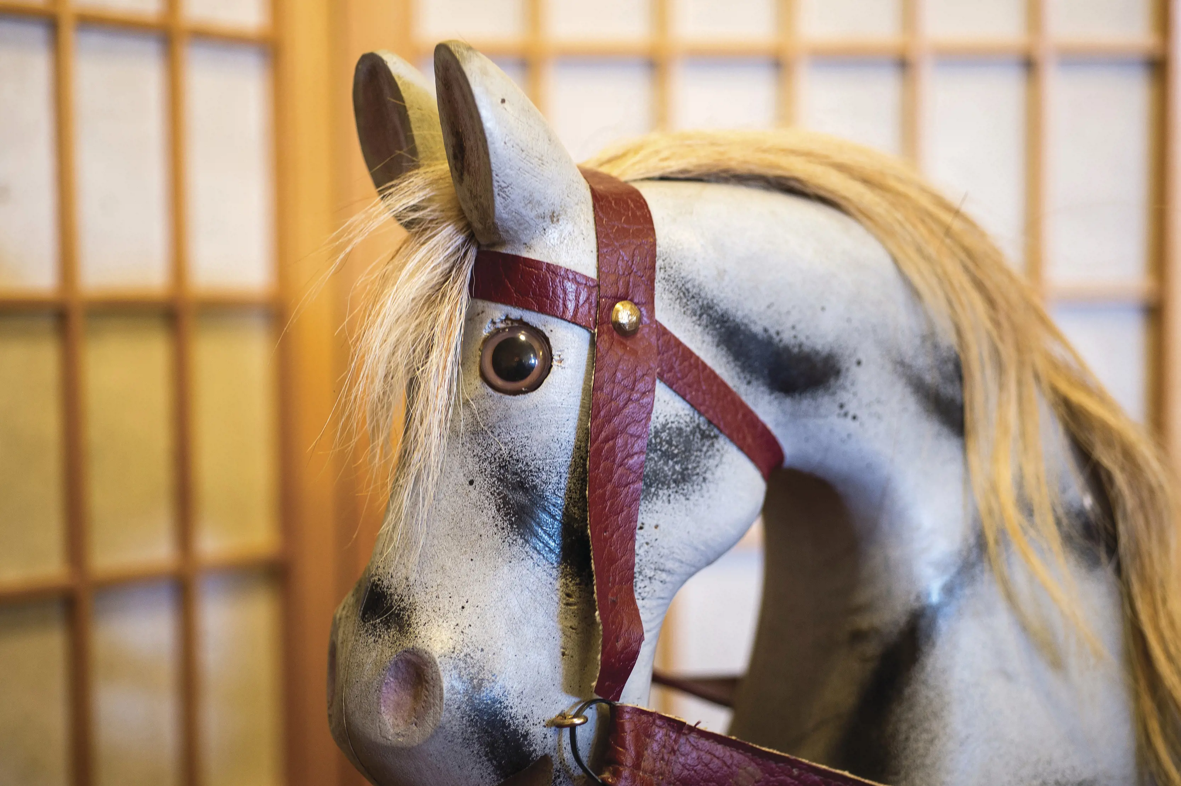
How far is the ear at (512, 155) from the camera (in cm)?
75.0
